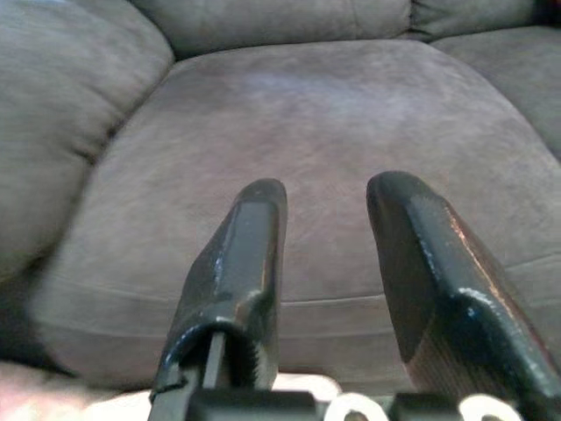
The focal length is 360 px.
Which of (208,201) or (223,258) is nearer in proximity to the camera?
(223,258)

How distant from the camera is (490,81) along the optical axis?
46.8 cm

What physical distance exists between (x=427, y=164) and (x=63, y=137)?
33.6 centimetres

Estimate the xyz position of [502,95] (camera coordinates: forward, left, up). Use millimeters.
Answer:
(437, -276, 130)

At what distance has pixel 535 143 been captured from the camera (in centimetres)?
35.7

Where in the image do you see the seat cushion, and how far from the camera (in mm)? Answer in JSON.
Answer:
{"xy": [307, 124], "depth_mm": 365}

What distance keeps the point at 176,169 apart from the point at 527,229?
316 mm

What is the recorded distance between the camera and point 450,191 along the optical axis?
0.31m

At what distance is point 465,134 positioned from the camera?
0.35 metres

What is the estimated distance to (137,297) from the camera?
290mm

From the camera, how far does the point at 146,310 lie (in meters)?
0.29

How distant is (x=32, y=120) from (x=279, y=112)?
22.8 centimetres

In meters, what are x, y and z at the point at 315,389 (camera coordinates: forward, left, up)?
(0.304, -0.031, -0.163)

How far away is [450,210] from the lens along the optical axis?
71 millimetres

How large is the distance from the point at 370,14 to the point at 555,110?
1.151 feet

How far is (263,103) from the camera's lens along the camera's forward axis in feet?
1.32

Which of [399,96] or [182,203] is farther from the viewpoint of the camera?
[399,96]

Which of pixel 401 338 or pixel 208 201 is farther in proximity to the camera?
pixel 208 201
